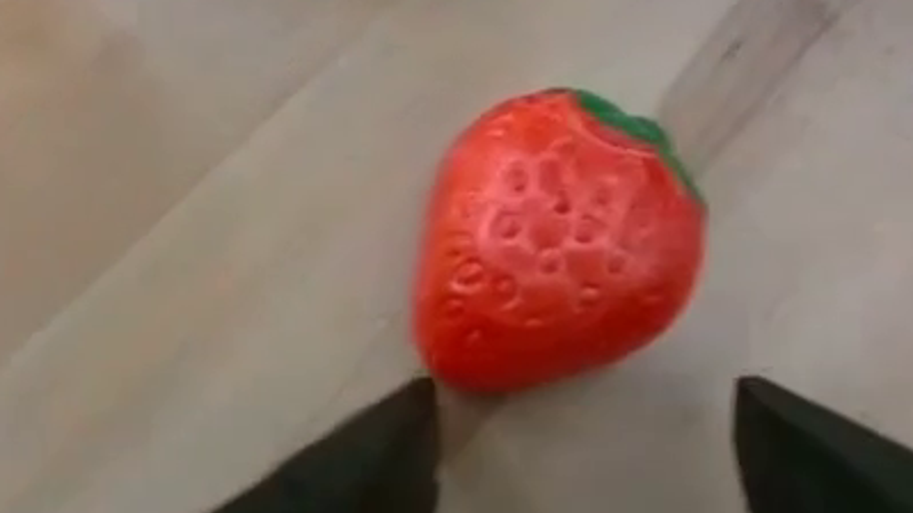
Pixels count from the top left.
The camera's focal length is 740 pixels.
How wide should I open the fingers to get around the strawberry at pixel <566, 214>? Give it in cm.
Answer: I'd estimate 3.8 centimetres.
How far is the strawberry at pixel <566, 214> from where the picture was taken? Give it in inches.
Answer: Close to 3.8 inches.
